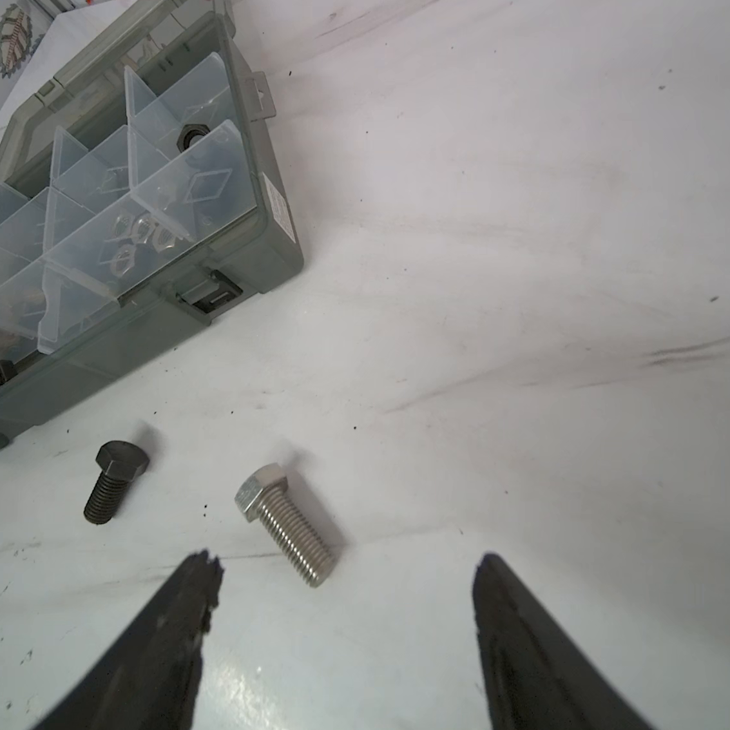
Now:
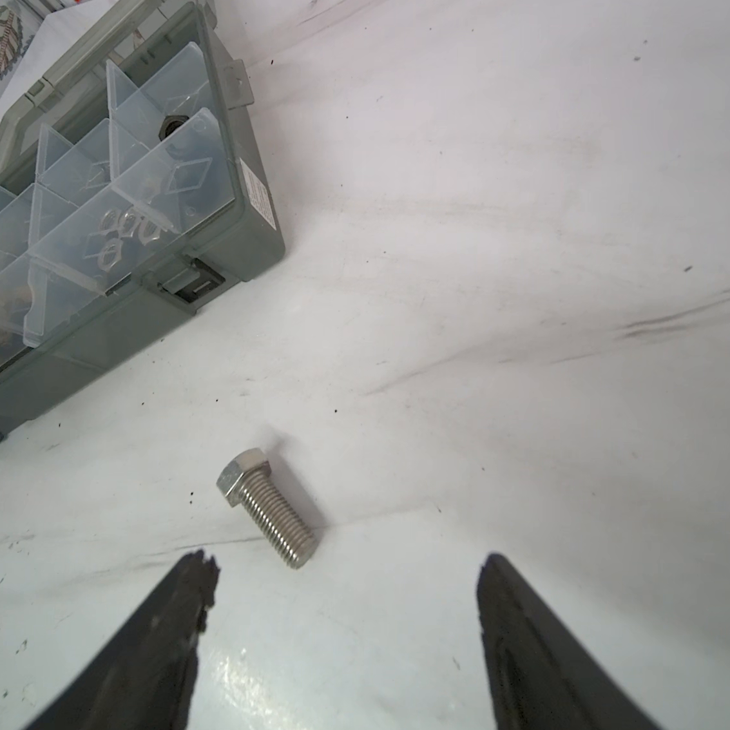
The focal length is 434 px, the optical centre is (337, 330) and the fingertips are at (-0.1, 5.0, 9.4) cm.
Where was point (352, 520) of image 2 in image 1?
[371, 539]
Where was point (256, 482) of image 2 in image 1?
[275, 499]
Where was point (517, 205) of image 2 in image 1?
[540, 229]
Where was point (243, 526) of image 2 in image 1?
[259, 541]
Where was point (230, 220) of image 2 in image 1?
[250, 232]
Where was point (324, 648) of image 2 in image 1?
[342, 668]
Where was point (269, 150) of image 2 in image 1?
[287, 162]
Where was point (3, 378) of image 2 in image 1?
[14, 384]
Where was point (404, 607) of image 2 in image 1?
[425, 629]
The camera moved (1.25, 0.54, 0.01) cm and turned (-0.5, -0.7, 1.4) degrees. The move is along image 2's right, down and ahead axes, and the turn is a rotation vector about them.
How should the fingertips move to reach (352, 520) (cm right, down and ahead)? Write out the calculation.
In image 1: (371, 539)
Lens distortion: small
Without the rotation = (371, 539) rotated by (0.5, 0.7, -1.4) degrees = (381, 534)
Shift in x = 381 - 352 = 29 px
Pixels from centre = 381 - 337 = 44 px
Depth = (focal length · move right - pixels from centre · move ahead) / shift = (434 · 1.25 - 44 · 0.01) / 29 = (542.5 - 0.44) / 29 = 542.06 / 29 = 18.7 cm
Right of the camera ≈ 0.6 cm
Down from the camera ≈ 7.7 cm
Offset = (right, down, depth) - fingertips = (0.6, 7.7, 18.7) - (-0.1, 5.0, 9.4) = (0.7, 2.7, 9.3) cm
Between the fingers? no
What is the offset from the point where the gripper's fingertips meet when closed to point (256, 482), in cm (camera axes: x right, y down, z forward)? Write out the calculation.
In image 1: (275, 499)
Lens distortion: small
Without the rotation = (275, 499) rotated by (0.5, 0.7, -1.4) degrees = (285, 496)
Shift in x = 285 - 256 = 29 px
Pixels from centre = 285 - 337 = -52 px
Depth = (focal length · move right - pixels from centre · move ahead) / shift = (434 · 1.25 - (-52) · 0.01) / 29 = (542.5 - (-0.52)) / 29 = 543.02 / 29 = 18.7 cm
Right of the camera ≈ -3.5 cm
Down from the camera ≈ 6.2 cm
Offset = (right, down, depth) - fingertips = (-3.5, 6.2, 18.7) - (-0.1, 5.0, 9.4) = (-3.4, 1.2, 9.3) cm
Between the fingers? no
